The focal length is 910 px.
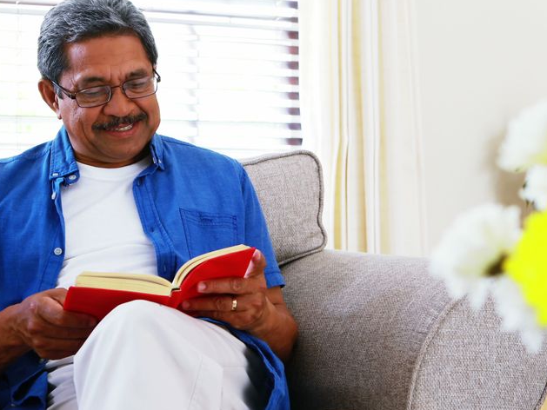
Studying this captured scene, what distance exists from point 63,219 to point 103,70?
31 cm

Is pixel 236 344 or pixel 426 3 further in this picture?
pixel 426 3

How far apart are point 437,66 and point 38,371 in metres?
2.11

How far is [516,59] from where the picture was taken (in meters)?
3.40

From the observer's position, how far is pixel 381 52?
3.06m

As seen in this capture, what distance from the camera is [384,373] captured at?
148 cm

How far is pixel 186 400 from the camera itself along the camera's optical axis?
1.24m

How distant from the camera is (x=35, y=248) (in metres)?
1.74

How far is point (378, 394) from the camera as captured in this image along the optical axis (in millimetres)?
1494

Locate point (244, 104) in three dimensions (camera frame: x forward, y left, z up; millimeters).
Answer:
(3185, 99, 351)

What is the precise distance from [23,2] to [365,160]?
1202 mm

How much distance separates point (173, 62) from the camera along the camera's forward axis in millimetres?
3108

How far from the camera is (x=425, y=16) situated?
3.25m

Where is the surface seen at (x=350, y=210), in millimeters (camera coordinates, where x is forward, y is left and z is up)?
(3004, -254, -19)

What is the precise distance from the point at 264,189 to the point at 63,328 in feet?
2.18

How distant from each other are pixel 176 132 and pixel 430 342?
183cm

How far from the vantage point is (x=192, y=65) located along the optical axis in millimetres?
3134

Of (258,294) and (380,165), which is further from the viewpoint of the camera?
(380,165)

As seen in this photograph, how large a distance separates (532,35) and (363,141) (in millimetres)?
903

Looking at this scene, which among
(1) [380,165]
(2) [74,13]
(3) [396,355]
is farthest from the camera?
(1) [380,165]

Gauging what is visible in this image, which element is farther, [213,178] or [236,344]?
[213,178]

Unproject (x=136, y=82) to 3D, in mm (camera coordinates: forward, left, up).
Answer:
(1848, 276, 246)

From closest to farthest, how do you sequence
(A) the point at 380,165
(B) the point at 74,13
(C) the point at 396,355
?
(C) the point at 396,355 < (B) the point at 74,13 < (A) the point at 380,165
